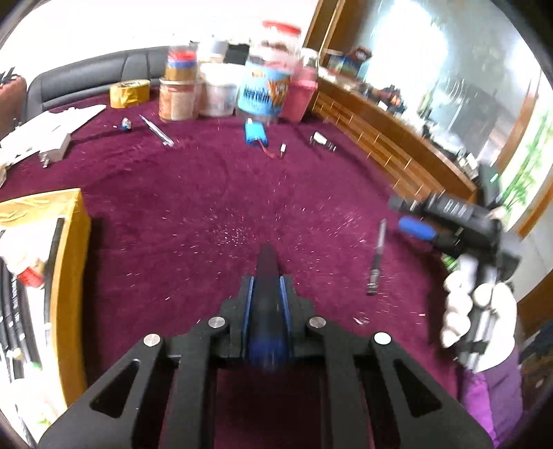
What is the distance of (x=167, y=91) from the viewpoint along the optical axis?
11.61 inches

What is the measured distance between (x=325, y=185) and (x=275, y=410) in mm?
301

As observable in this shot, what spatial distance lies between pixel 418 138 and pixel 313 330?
0.969 meters

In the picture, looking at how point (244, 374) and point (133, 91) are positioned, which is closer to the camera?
point (244, 374)

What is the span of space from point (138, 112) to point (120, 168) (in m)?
0.222

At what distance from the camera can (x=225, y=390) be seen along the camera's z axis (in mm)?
118

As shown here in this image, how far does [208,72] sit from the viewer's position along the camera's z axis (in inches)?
12.63

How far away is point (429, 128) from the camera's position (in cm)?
64.9

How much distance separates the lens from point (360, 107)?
892mm

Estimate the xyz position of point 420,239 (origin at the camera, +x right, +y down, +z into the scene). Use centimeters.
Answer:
(27.6, 2.2, 30.7)

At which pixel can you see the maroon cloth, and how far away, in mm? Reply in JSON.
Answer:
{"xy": [207, 207], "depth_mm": 229}

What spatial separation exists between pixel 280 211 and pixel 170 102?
28.6cm

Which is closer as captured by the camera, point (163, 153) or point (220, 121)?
point (163, 153)

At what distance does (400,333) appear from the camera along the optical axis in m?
0.180

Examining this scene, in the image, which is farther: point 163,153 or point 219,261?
point 163,153

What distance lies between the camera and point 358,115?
3.020 ft

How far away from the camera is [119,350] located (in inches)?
4.39

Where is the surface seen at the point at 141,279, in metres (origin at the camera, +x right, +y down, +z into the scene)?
(-0.106, 0.044, 0.156)
